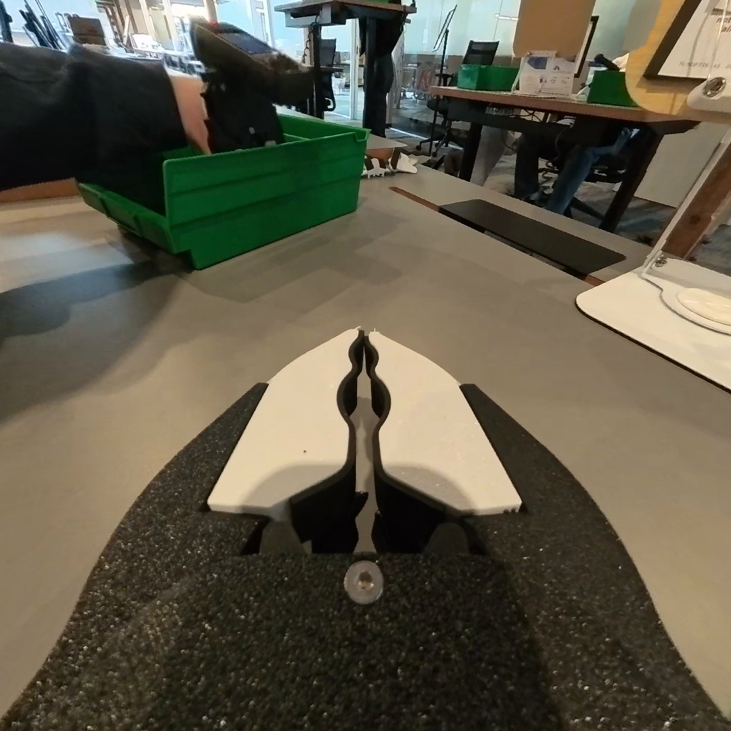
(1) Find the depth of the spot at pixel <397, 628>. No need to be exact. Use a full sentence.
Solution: The spot at pixel <397, 628> has a depth from the camera of 4 cm.
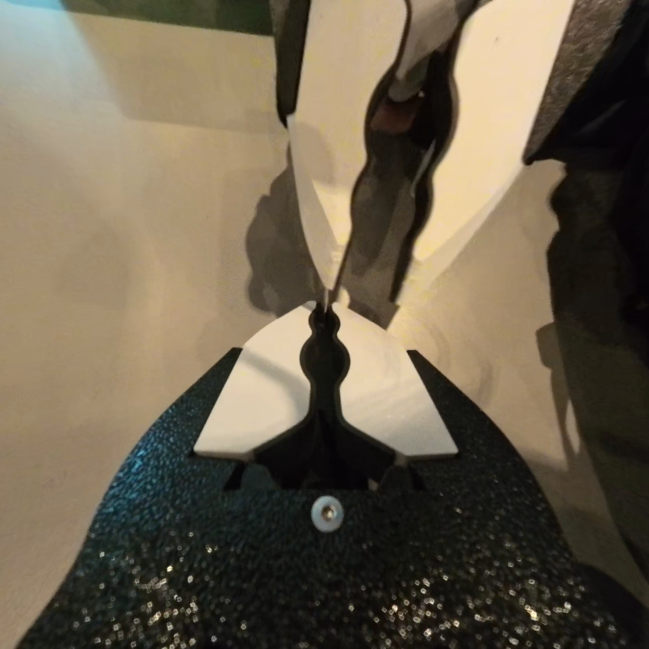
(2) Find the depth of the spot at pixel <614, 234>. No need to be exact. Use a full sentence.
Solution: The spot at pixel <614, 234> has a depth from the camera of 17 cm.
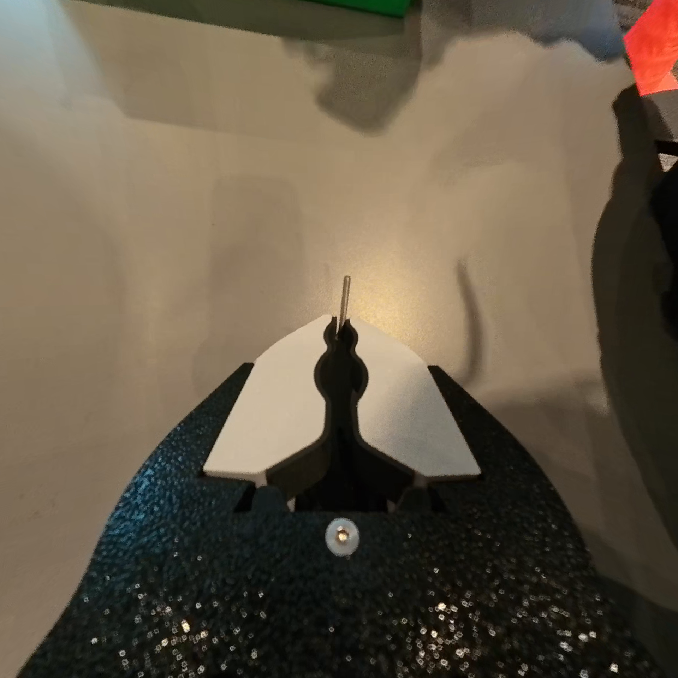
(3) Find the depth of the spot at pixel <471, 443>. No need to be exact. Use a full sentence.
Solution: The spot at pixel <471, 443> has a depth from the camera of 7 cm.
